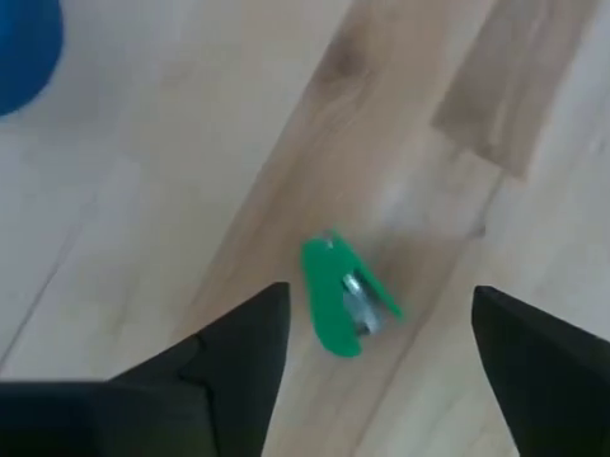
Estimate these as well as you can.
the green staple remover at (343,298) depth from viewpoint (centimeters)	13.9
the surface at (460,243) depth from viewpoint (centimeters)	14.6
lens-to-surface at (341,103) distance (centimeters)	14.4
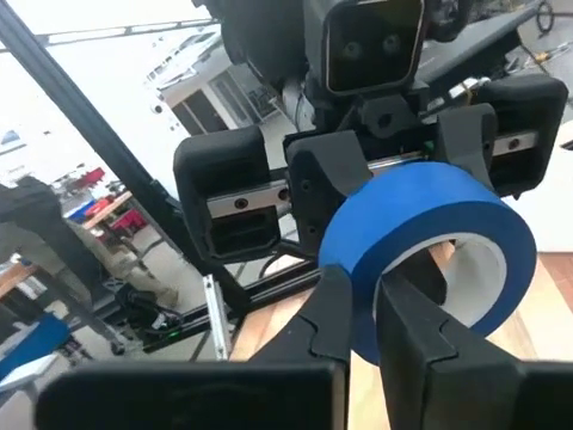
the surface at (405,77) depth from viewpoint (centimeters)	19.1
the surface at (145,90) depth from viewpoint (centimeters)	400.9
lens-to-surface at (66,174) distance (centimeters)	414.8
